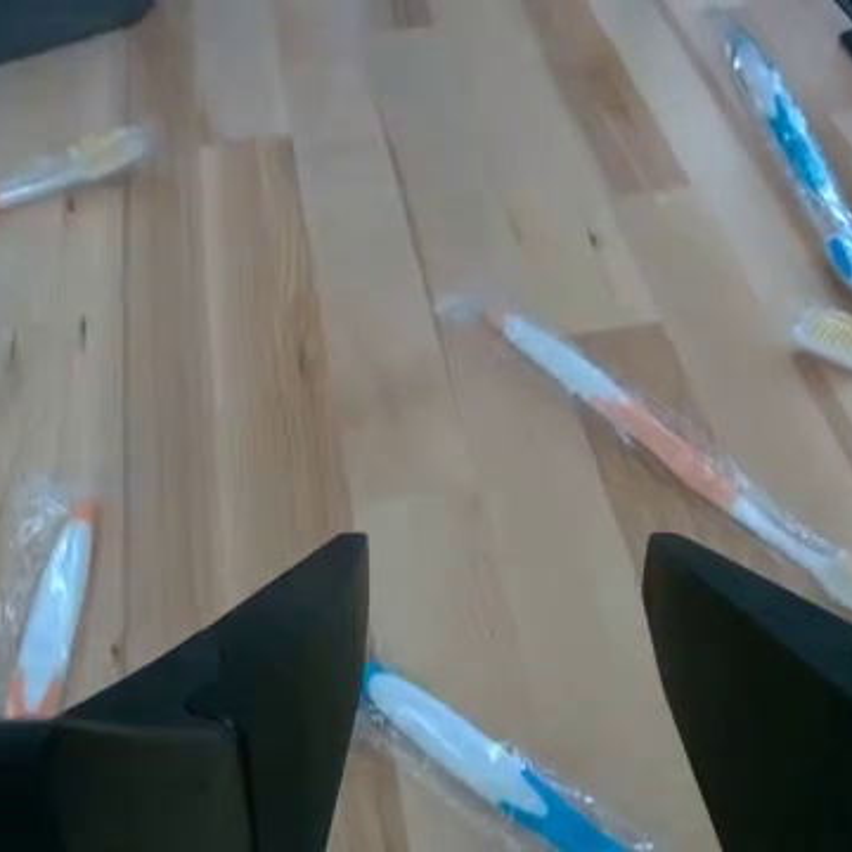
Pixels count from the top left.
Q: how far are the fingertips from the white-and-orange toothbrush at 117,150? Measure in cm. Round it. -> 32 cm.
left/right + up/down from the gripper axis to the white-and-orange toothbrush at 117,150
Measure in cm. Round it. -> Left 16 cm, then up 6 cm.
